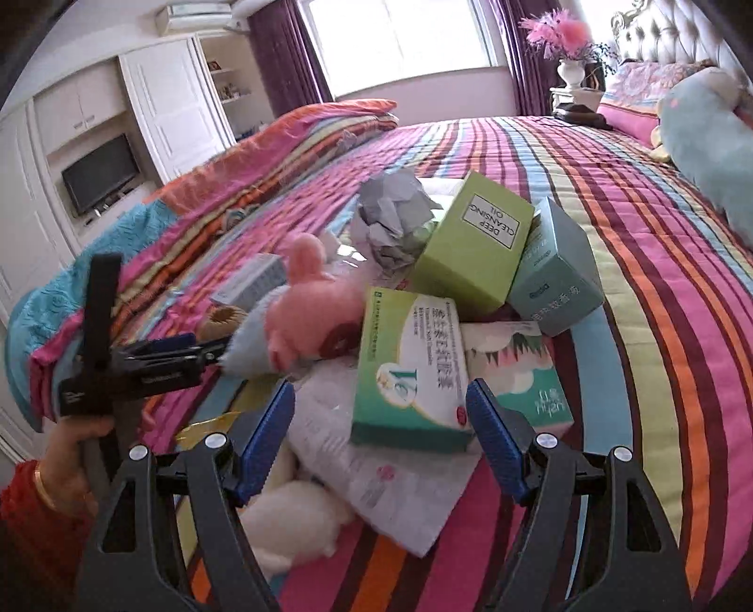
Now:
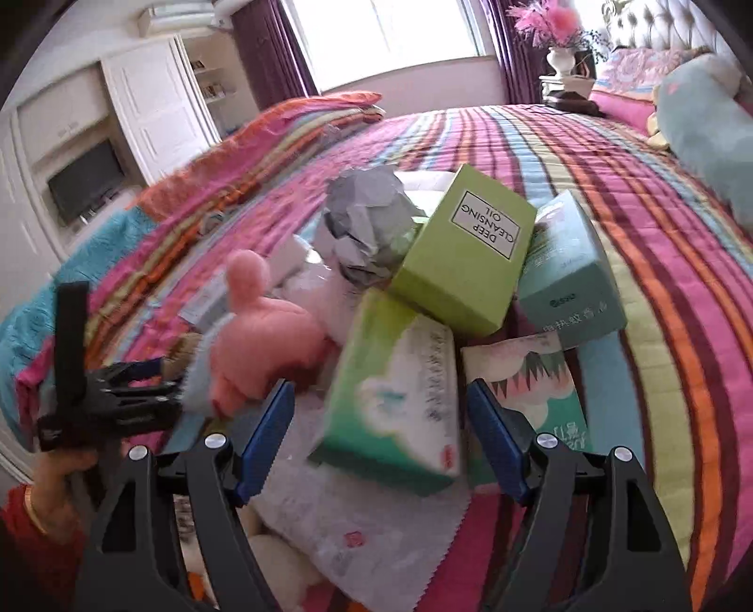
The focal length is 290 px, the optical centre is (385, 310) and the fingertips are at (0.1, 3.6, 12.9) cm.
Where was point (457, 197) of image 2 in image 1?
[467, 199]
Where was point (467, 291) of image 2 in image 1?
[476, 274]
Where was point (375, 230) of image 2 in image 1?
[401, 221]
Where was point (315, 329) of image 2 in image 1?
[357, 301]
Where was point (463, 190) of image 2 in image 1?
[471, 193]
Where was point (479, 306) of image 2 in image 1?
[486, 286]
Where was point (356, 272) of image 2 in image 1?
[386, 258]
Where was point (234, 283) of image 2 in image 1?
[297, 257]
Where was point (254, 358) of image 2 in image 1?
[308, 320]
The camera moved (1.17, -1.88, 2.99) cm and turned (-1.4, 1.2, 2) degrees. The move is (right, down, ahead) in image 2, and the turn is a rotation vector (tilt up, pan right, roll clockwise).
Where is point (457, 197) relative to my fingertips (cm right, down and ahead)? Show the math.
Match in image 1: (467, 199)
Lens distortion: small
Without the rotation = (467, 199) rotated by (1.4, -1.2, -2) degrees = (457, 189)
Parallax in y = 189 − 197 = -8 px, too small to triangulate
Estimated depth ≈ 14.7 cm
Right of the camera ≈ 4.0 cm
Down from the camera ≈ -6.2 cm
From the fingertips = (right, down, depth) − fingertips = (4.0, -6.2, 14.7) − (0.1, 3.6, 12.9) = (3.9, -9.8, 1.8) cm
Between the fingers? no
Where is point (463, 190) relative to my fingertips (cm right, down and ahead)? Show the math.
Match in image 1: (471, 193)
Lens distortion: small
Without the rotation = (471, 193) rotated by (1.4, -1.2, -2) degrees = (461, 183)
Parallax in y = 183 − 190 = -7 px, too small to triangulate
Estimated depth ≈ 14.9 cm
Right of the camera ≈ 4.4 cm
Down from the camera ≈ -6.7 cm
From the fingertips = (right, down, depth) − fingertips = (4.4, -6.7, 14.9) − (0.1, 3.6, 12.9) = (4.3, -10.3, 2.0) cm
Between the fingers? no
